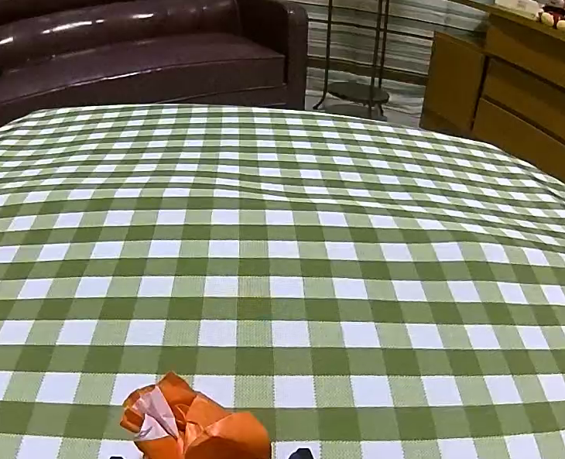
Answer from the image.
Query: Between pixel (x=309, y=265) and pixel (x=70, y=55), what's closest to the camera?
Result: pixel (x=309, y=265)
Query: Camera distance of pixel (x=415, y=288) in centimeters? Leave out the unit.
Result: 21
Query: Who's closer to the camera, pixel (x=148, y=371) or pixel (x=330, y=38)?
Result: pixel (x=148, y=371)
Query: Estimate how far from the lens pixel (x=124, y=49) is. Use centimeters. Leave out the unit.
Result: 166
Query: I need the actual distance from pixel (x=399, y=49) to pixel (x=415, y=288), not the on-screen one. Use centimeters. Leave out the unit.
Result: 205
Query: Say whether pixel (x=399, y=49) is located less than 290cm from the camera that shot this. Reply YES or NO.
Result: YES.
